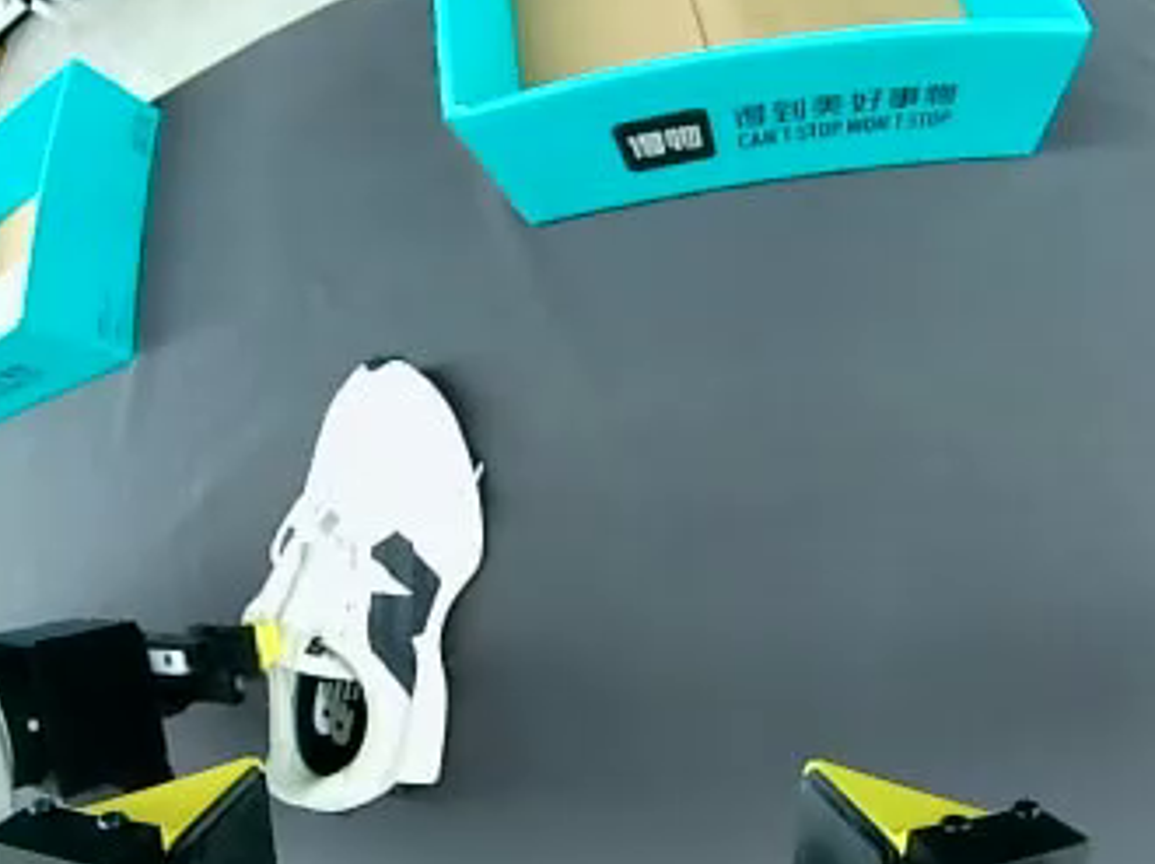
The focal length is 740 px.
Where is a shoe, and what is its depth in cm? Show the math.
Location: (379, 547)
Endpoints: (272, 569), (454, 604)
Size in the image = sqrt((454 - 272)**2 + (604 - 569)**2) = 185 px
Actual size ~ 11.7 cm
Depth = focal length * actual size / size in the image = 740 * 11.7 / 185 = 46.8 cm
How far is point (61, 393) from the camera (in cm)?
64.7
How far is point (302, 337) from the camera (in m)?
0.543
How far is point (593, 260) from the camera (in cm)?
47.3
